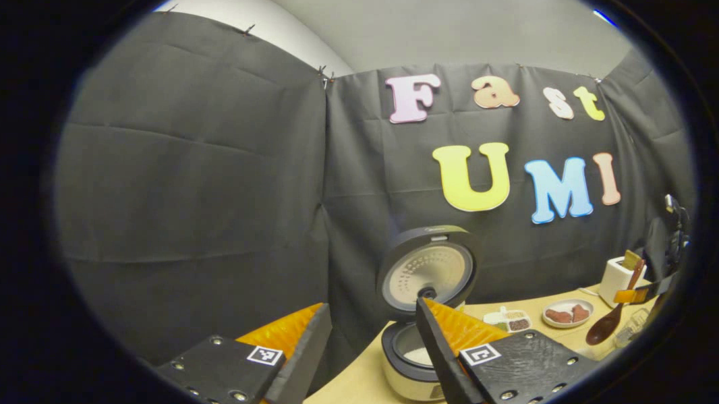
Q1. whether the spot at pixel column 451, row 247 is farther from the viewer than the spot at pixel column 511, row 271
A1. no

Q2. Given the spot at pixel column 241, row 172 and the spot at pixel column 488, row 213, return the one farther from the camera.
A2. the spot at pixel column 488, row 213

Q3. What's the camera depth reading for the spot at pixel column 206, row 136, in centimeters?
A3. 53.8 cm

Q4. Can you measure the spot at pixel column 241, row 172 to the spot at pixel column 451, row 247, in centimeters?
A4. 68.8 cm

Q5. I want to know how far the spot at pixel column 327, row 235 is from the camera. [centimeters]
A5. 99.9 cm

Q6. Depth estimate for the spot at pixel column 412, row 69, please. [centimeters]
A6. 100.1 cm

